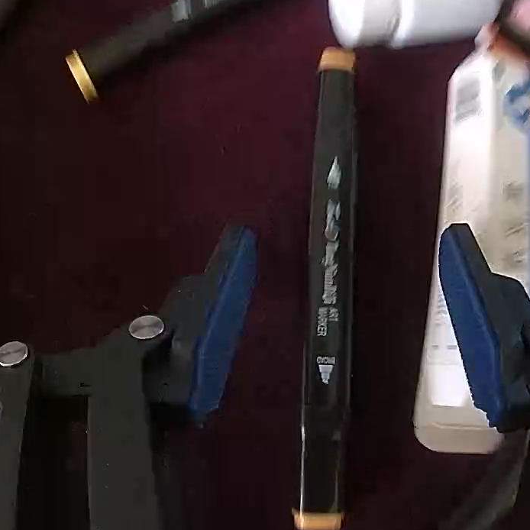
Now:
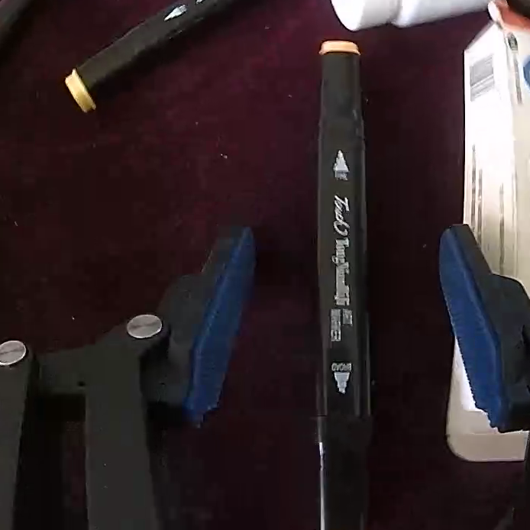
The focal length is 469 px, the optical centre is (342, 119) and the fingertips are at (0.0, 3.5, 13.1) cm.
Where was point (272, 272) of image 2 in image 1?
[263, 270]
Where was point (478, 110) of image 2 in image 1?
[461, 133]
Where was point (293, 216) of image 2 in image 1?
[286, 219]
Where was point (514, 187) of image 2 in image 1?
[489, 207]
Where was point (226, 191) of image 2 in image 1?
[223, 191]
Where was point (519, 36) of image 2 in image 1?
[506, 64]
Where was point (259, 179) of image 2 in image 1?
[255, 182]
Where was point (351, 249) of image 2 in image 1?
[339, 252]
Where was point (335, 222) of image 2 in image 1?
[326, 227]
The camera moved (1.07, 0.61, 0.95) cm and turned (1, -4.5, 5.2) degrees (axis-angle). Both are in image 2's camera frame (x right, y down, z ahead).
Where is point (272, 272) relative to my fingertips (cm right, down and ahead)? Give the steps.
Match in image 1: (263, 270)
Lens distortion: small
Without the rotation = (263, 270) rotated by (-1, 4.5, -5.2) degrees = (314, 283)
Shift in x = 314 - 272 = 42 px
Pixels from centre = 314 - 342 = -28 px
Depth = (focal length × move right - pixels from centre × move ahead) / shift = (469 × 1.07 - (-28) × 0.95) / 42 = (501.83 - (-26.6)) / 42 = 528.43 / 42 = 12.6 cm
Right of the camera ≈ -2.0 cm
Down from the camera ≈ 4.3 cm
Offset = (right, down, depth) - fingertips = (-2.0, 4.3, 12.6) - (0.0, 3.5, 13.1) = (-2.0, 0.8, -0.5) cm
Would the fingertips close on that exact spot? yes
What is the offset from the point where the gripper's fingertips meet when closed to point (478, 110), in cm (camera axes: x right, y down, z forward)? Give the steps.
Match in image 1: (461, 133)
Lens distortion: small
Without the rotation = (461, 133) rotated by (-1, 4.5, -5.2) degrees = (502, 129)
Shift in x = 502 - 478 = 24 px
Pixels from centre = 502 - 342 = 160 px
Depth = (focal length × move right - pixels from centre × move ahead) / shift = (469 × 1.07 - 160 × 0.95) / 24 = (501.83 - 152) / 24 = 349.83 / 24 = 14.6 cm
Right of the camera ≈ 4.4 cm
Down from the camera ≈ -0.3 cm
Offset = (right, down, depth) - fingertips = (4.4, -0.3, 14.6) - (0.0, 3.5, 13.1) = (4.4, -3.8, 1.5) cm
Would the fingertips close on that exact spot? no
